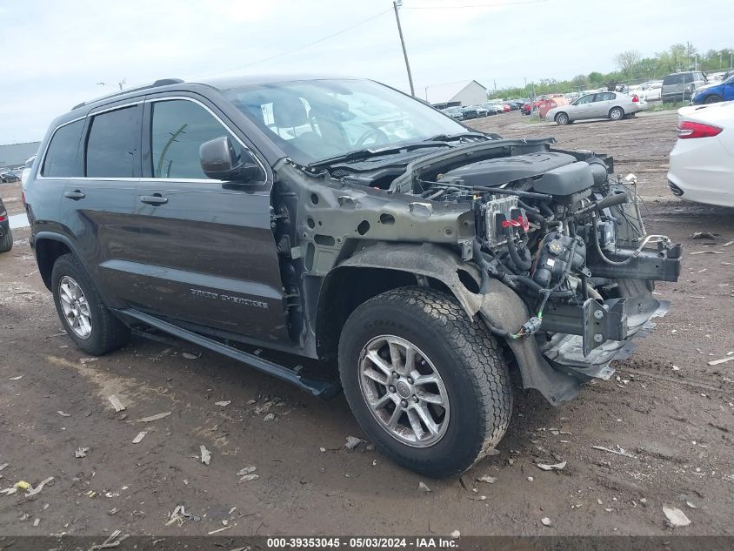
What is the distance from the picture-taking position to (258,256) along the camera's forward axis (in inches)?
147

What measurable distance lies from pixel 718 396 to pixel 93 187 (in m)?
4.54

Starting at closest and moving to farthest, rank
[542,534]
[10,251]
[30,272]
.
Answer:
[542,534] < [30,272] < [10,251]

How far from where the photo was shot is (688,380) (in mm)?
4033

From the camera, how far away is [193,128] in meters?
4.14

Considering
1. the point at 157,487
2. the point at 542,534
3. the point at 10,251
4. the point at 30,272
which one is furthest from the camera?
the point at 10,251

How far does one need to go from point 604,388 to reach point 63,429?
3.60 metres

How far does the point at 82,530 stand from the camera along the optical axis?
3269mm

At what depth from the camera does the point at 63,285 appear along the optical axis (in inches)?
229

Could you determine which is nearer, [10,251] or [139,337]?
[139,337]

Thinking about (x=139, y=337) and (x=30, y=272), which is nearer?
(x=139, y=337)

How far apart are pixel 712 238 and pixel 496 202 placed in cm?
496

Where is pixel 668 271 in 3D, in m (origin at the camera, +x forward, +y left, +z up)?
(3.83, -1.78, 0.03)

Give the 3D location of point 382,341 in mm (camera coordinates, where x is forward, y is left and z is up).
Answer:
(3291, -77, -336)

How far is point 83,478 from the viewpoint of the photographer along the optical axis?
377 cm

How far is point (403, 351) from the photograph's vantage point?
3.25m

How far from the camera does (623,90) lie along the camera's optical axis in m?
44.2

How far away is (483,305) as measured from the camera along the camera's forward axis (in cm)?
302

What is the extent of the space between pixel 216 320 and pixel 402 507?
1815 mm

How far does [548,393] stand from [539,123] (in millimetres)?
34160

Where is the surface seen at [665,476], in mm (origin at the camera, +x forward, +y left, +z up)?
(3140, -1447, -973)

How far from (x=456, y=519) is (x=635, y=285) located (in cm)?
202

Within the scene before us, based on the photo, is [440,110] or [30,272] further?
[30,272]
